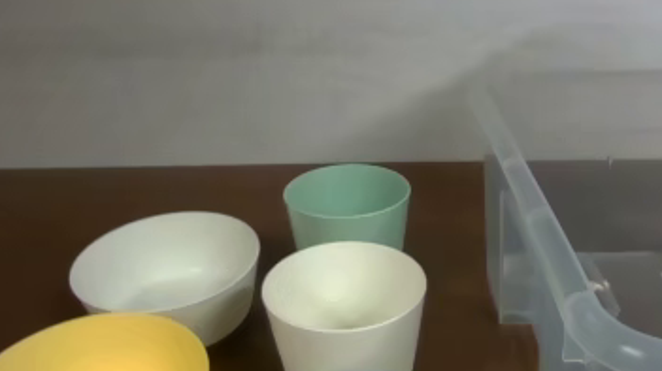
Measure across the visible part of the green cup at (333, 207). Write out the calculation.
True size ≈ 7.6 cm
Edge pixels: (287, 207), (406, 207)
Size in pixels = 406 - 287 = 119 px
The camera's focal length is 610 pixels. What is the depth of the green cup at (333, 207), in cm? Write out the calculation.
Distance from the camera = focal length · true size / size in pixels = 610 · 7.6 / 119 = 39.0 cm
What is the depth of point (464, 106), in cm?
59.9
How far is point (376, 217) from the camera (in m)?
0.35
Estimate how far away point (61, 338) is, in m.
0.33
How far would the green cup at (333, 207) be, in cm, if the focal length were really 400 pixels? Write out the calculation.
Distance from the camera = focal length · true size / size in pixels = 400 · 7.6 / 119 = 25.5 cm
